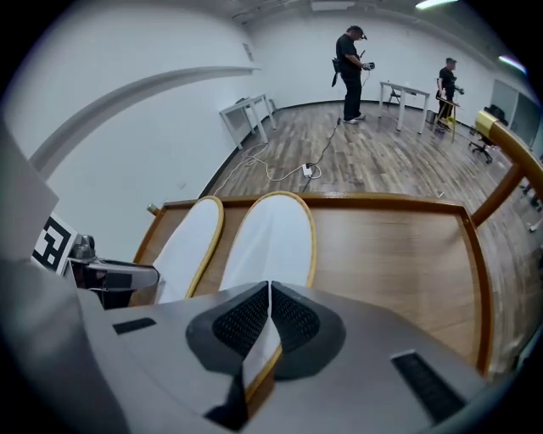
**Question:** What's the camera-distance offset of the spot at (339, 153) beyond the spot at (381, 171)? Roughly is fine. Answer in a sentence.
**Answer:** The additional distance from the camera to the spot at (339, 153), beyond the spot at (381, 171), is 31 cm.

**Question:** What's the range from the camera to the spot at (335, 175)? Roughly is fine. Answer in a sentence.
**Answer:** The camera depth at the spot at (335, 175) is 112 cm.

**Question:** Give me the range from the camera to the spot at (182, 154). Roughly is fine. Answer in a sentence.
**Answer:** From the viewpoint of this photo, the spot at (182, 154) is 119 cm away.

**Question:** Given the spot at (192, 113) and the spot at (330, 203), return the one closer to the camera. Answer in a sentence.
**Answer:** Of the spot at (192, 113) and the spot at (330, 203), the shallower in depth is the spot at (330, 203).

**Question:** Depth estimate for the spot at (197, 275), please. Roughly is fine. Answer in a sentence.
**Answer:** The camera's distance to the spot at (197, 275) comes out to 15 cm.

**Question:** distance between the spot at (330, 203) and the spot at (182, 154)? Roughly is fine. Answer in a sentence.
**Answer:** The distance from the spot at (330, 203) to the spot at (182, 154) is 165 cm.

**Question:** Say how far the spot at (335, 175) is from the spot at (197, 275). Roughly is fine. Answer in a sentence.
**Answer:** A string stretched from the spot at (335, 175) to the spot at (197, 275) would measure 131 cm.

